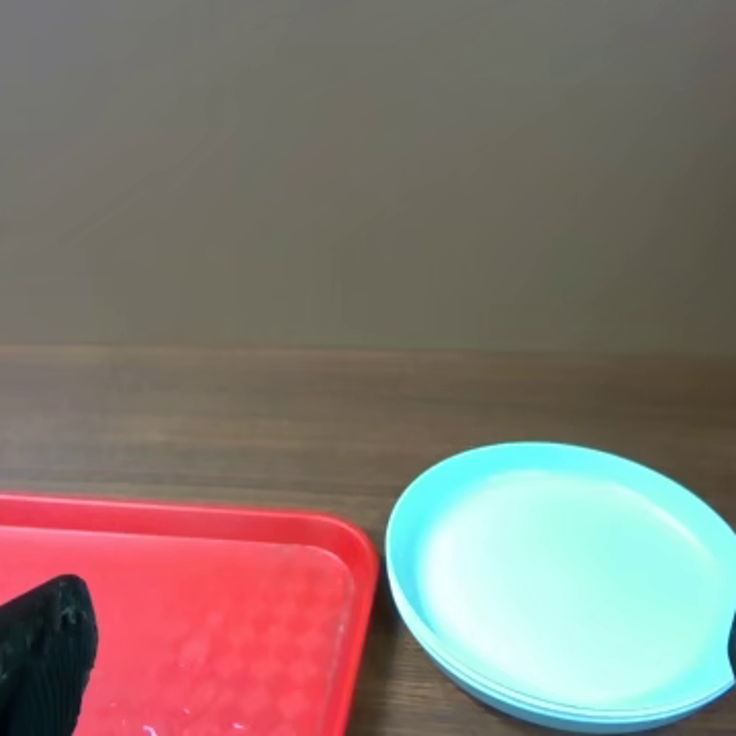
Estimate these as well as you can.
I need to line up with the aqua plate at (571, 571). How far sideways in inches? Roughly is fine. right 3 in
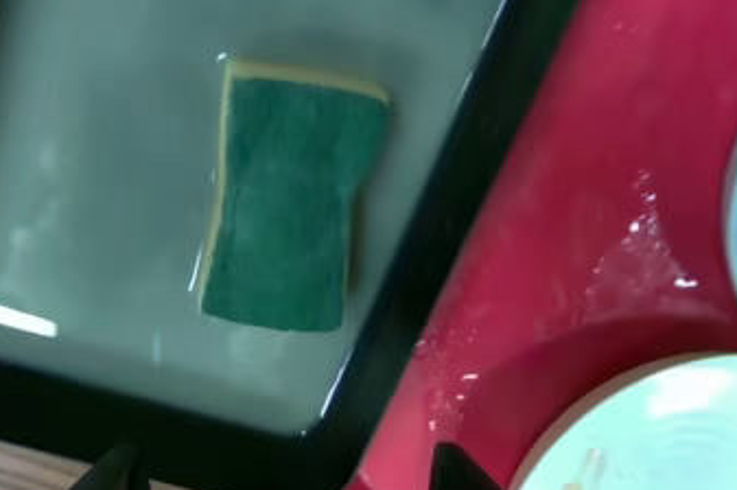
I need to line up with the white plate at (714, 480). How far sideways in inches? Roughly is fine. right 8 in
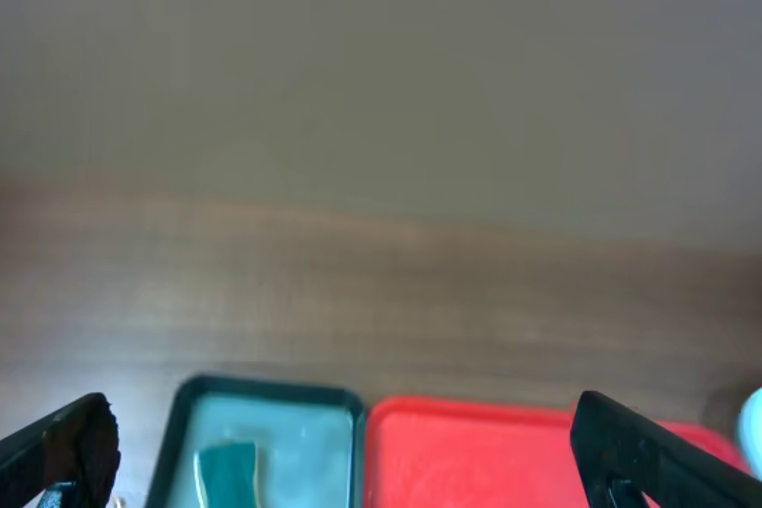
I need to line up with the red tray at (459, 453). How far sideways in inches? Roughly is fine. right 5 in
